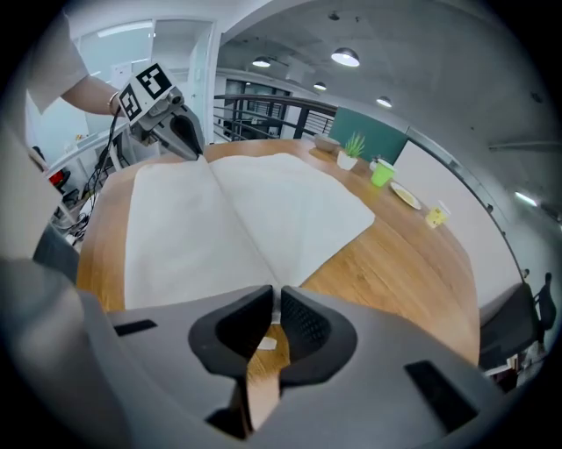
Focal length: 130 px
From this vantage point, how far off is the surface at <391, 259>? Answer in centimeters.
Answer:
Roughly 17.9 cm from the viewpoint.
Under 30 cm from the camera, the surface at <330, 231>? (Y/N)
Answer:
Y
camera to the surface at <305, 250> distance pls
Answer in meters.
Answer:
It's about 0.161 m away.
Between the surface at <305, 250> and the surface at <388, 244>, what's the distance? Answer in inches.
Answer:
approx 6.9 in
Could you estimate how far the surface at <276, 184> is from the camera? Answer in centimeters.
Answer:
About 24.8 cm.
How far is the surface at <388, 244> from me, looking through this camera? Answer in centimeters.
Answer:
I'd say 20.2 cm.
